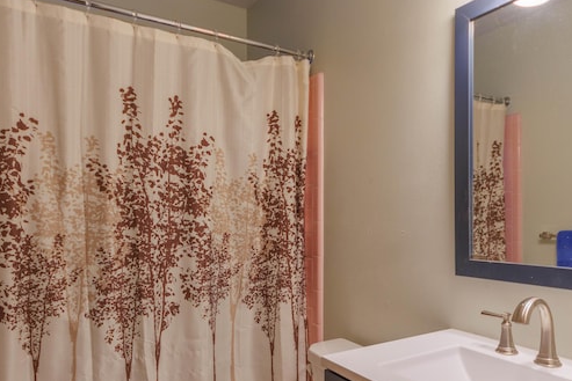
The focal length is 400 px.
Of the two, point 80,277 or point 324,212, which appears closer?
point 80,277

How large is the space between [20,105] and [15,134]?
0.09m

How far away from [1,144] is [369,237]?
4.15 feet

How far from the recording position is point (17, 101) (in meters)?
1.20

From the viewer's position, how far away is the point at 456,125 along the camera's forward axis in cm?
121

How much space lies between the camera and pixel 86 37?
1.33m

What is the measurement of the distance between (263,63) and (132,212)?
0.83m

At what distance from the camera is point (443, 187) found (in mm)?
1251

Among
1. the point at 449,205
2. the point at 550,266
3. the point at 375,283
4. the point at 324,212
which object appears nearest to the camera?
the point at 550,266

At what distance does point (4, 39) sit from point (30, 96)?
17 centimetres

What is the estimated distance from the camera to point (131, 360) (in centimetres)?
136

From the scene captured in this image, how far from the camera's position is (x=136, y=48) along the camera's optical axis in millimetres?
1412

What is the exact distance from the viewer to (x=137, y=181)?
1387 millimetres

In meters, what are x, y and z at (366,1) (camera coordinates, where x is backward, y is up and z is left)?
(-1.55, 0.73, -0.31)

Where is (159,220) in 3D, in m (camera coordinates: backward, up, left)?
(-1.42, -0.11, 0.46)

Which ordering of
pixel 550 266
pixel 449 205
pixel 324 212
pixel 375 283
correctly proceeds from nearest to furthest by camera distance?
pixel 550 266, pixel 449 205, pixel 375 283, pixel 324 212

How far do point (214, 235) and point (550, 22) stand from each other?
124 cm

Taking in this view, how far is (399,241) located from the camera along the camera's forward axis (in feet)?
4.53

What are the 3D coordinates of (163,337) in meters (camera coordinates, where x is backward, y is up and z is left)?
(-1.42, -0.54, 0.45)

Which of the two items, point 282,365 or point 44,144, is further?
point 282,365

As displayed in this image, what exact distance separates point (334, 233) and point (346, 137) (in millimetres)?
412

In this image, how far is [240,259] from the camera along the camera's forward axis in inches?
63.6

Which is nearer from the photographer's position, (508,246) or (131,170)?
(508,246)
